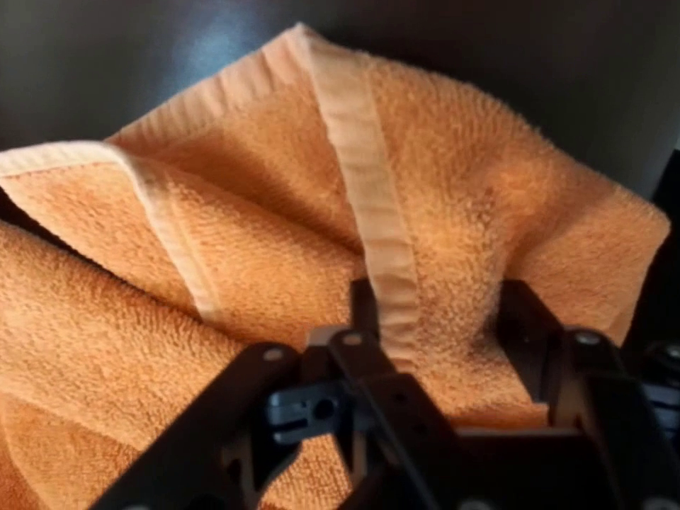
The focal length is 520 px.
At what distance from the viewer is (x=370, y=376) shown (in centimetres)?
10.4

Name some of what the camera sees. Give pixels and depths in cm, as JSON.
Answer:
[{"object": "towel", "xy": [457, 185], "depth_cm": 14.8}]

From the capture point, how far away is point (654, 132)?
0.19m

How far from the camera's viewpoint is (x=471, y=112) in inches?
5.85

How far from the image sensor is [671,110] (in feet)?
0.60

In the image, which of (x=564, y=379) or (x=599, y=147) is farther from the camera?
(x=599, y=147)

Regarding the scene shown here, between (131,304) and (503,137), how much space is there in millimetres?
127

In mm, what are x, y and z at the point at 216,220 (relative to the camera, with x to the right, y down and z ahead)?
(-37, -10, 155)

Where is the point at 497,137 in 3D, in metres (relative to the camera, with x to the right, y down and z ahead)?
(0.046, -0.034, 0.151)

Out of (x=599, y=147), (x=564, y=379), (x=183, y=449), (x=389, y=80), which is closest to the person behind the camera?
(x=183, y=449)

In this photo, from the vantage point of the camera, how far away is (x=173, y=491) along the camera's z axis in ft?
0.26

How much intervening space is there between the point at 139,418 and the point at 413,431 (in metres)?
0.12

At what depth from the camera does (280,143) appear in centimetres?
16.3

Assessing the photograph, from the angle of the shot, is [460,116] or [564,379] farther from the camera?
[460,116]

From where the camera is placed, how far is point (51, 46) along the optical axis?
22.4cm

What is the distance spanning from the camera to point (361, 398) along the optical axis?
0.322 ft

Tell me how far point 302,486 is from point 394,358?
0.173 feet

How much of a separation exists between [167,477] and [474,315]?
0.326ft
